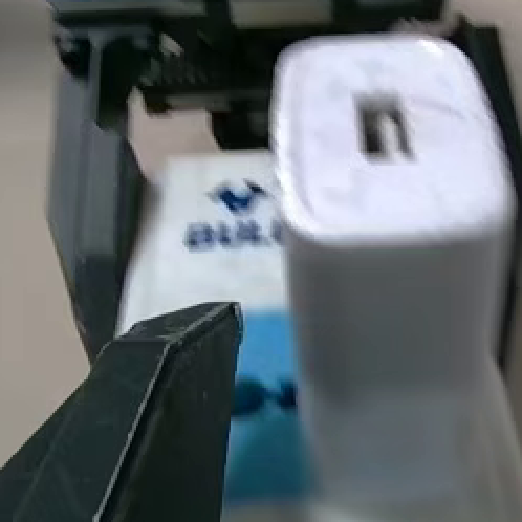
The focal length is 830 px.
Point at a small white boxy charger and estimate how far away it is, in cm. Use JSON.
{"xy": [384, 128], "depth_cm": 10.1}
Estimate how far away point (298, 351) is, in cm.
9.7
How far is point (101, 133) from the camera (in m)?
0.15
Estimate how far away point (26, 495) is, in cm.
6.3
